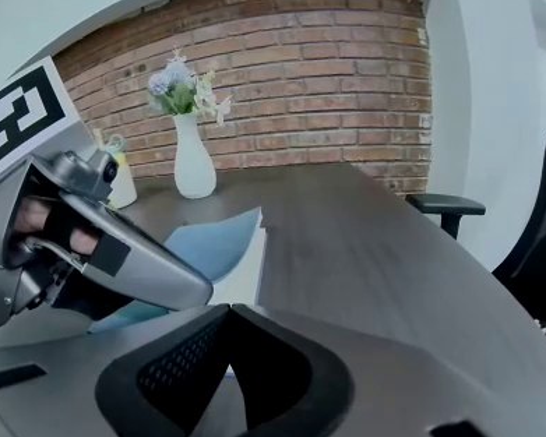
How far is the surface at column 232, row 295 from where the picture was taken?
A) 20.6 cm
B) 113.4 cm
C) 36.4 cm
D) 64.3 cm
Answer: A
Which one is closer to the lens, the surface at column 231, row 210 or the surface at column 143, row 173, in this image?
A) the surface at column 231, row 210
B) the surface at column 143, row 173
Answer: A
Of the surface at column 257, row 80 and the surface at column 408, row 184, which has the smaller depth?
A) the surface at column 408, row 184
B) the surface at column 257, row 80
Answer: B
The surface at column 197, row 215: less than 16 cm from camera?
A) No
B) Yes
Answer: A
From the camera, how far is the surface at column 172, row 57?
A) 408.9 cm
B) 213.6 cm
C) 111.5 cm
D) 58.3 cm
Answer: D
